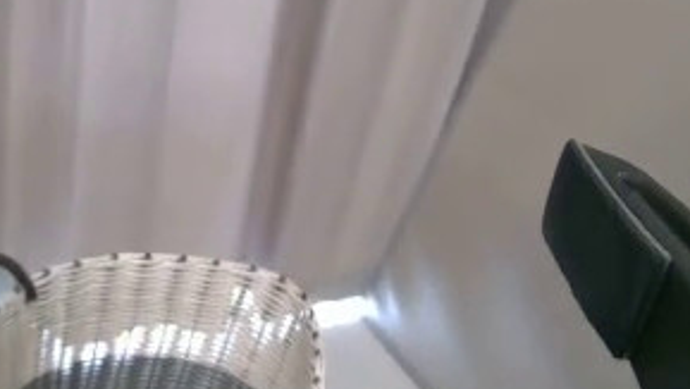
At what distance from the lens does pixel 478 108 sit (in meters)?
1.372

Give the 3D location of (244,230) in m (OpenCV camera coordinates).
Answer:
(-0.184, 0.065, 1.397)

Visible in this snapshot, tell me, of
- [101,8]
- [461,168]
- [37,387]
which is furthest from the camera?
[461,168]

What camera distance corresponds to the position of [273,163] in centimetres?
135.3

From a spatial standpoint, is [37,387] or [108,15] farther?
[108,15]

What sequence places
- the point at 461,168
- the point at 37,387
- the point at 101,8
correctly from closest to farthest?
the point at 37,387 → the point at 101,8 → the point at 461,168

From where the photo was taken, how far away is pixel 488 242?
1332 mm

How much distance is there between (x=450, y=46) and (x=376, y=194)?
301 millimetres

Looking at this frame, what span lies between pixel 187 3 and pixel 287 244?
1.713 ft

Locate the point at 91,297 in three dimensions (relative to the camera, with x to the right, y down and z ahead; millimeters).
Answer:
(-269, 110, 794)

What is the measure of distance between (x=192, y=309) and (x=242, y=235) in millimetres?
548

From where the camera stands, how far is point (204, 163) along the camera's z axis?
128.2 cm

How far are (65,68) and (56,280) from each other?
0.438 m

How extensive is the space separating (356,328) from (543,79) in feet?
1.833

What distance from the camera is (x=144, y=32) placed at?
111.5cm

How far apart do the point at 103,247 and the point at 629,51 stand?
849 millimetres

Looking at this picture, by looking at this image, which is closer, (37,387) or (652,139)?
(37,387)

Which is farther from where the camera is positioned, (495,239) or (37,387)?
(495,239)

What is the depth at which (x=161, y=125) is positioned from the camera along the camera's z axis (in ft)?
3.956

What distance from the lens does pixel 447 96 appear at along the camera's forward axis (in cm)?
142.1

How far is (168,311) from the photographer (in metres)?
0.845

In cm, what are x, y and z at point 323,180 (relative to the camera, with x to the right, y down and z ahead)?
(-4.3, -2.6, 142.1)

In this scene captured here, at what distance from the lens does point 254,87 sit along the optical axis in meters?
1.255
